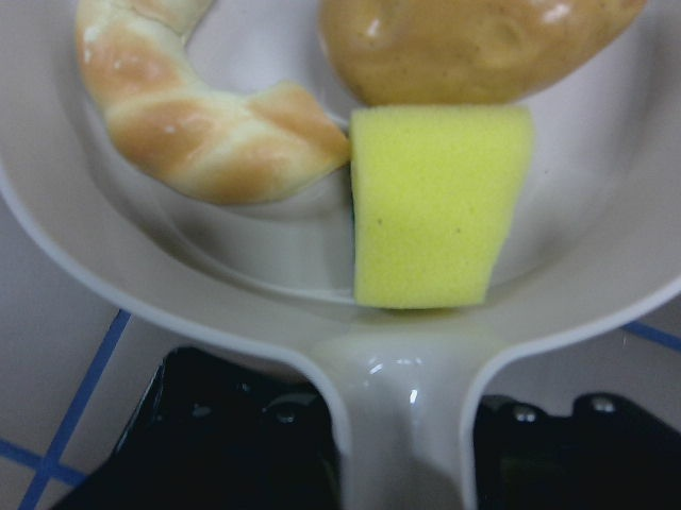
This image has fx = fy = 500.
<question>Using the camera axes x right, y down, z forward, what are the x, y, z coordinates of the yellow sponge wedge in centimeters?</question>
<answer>(2.5, -2.4, 14.1)</answer>
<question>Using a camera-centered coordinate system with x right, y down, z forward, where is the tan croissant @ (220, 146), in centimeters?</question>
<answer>(-3.8, -3.1, 14.6)</answer>
